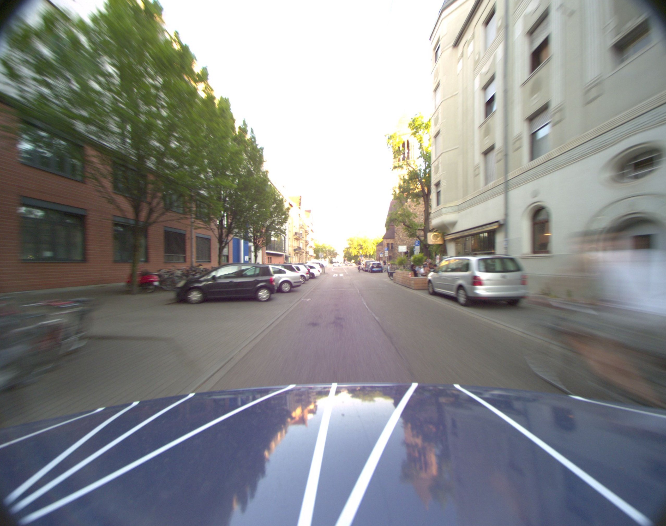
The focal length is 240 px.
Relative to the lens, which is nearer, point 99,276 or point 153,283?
point 153,283

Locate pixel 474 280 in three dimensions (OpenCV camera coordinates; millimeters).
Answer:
(4209, 512, 7015)

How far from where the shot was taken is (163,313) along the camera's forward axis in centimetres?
763

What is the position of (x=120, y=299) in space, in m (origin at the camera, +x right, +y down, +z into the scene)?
(-8.38, 1.45, 9.46)

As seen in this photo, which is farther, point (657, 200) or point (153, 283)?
point (153, 283)

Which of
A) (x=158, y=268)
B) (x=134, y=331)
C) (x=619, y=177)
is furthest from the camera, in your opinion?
(x=158, y=268)

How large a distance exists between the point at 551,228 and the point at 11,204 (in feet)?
65.7

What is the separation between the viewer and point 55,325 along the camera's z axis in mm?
3504

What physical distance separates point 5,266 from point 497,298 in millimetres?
16692

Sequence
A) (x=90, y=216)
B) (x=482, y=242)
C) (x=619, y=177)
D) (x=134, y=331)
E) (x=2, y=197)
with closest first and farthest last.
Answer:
(x=134, y=331), (x=619, y=177), (x=2, y=197), (x=90, y=216), (x=482, y=242)

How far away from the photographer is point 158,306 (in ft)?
28.5

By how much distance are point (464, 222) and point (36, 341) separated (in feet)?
56.9

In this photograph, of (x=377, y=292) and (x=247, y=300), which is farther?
(x=377, y=292)

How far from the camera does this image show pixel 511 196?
35.4 ft

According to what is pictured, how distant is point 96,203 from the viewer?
1192 centimetres

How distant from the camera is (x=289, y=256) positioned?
55.1m

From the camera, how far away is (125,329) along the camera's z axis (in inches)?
234

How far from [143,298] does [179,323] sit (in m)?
4.95

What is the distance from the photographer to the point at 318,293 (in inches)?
525

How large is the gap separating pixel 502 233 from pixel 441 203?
233 inches

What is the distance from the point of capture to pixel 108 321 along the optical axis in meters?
6.50

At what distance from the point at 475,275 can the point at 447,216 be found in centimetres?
1046

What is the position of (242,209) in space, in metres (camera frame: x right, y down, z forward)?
(-5.65, -3.38, 14.99)
